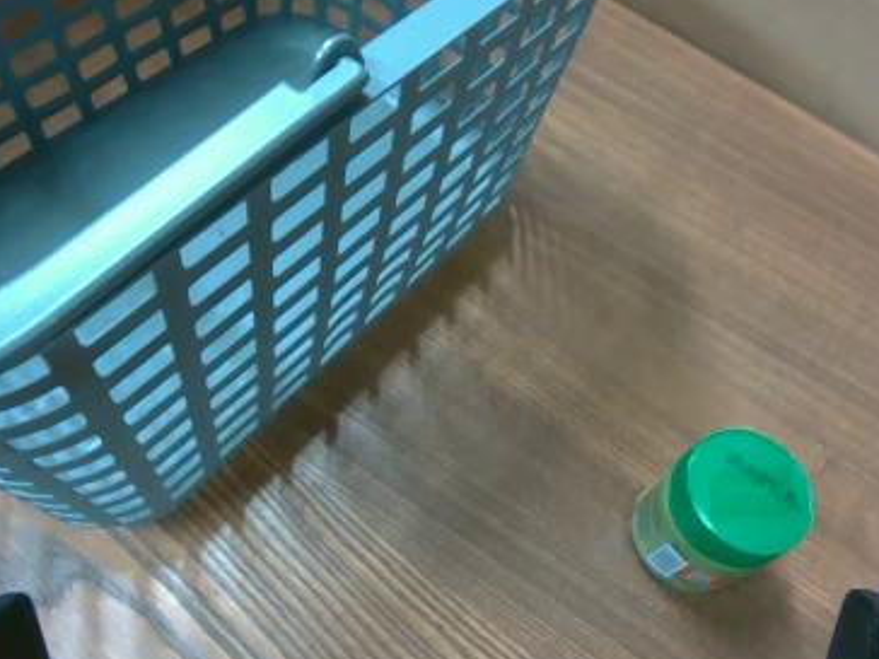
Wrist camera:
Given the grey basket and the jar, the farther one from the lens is the grey basket.
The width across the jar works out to 6 centimetres.
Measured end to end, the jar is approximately 10 centimetres.
